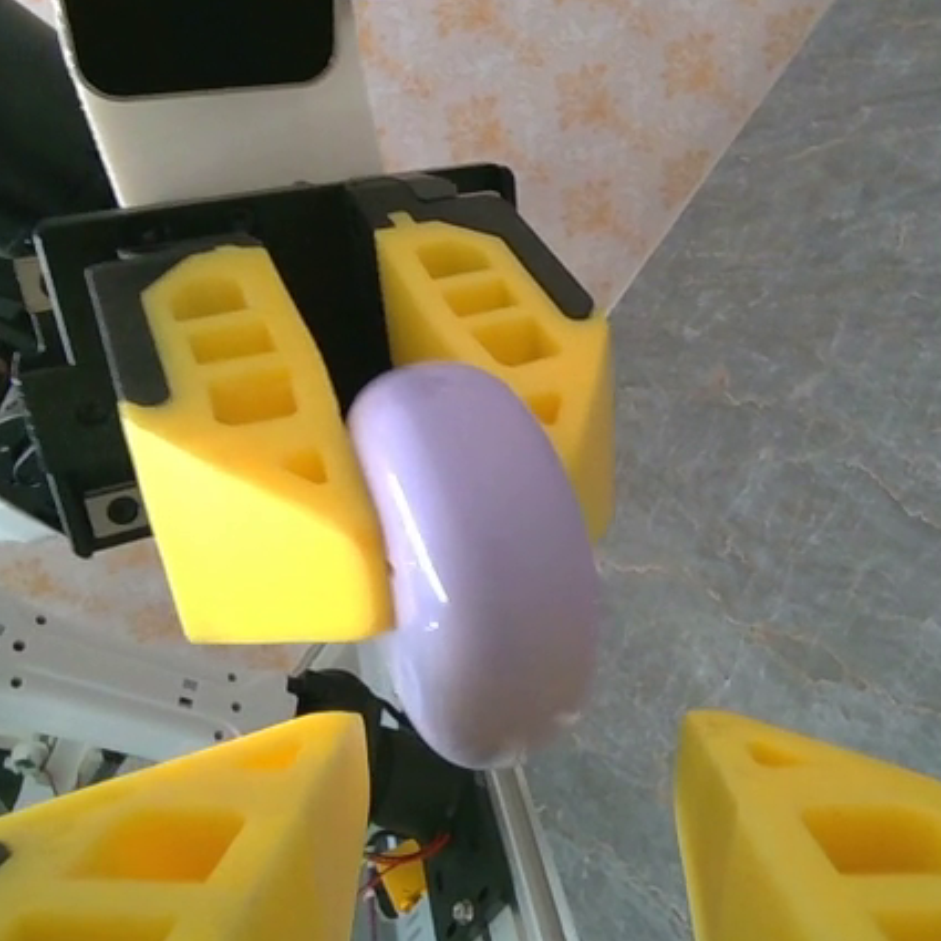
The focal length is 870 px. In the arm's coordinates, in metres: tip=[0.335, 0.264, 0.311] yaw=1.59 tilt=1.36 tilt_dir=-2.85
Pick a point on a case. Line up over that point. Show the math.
Case: pixel (477, 554)
Where the gripper would land: (521, 750)
Offset right in the picture ≈ 0.013 m (as if seen from straight overhead; perspective puts the point's pixel left of the landing spot)
Offset up in the picture ≈ 0.010 m
Picture right, in the arm's axes = (cos(yaw), sin(yaw)) = (cos(1.59), sin(1.59)) = (-0.019, 1.000)
Picture up, in the arm's axes = (-sin(yaw), cos(yaw)) = (-1.000, -0.019)
Move = offset right × picture right + offset up × picture up = 0.013 × (-0.019, 1.000) + 0.010 × (-1.000, -0.019) = (-0.010, 0.013) m
Target = tip + move = (0.335, 0.264) + (-0.010, 0.013) = (0.325, 0.277) m
Length of the move = √((-0.010)² + 0.013²) = 0.016 m
Already lined up (within 0.02 m)? 0.016 < 0.02, so yes
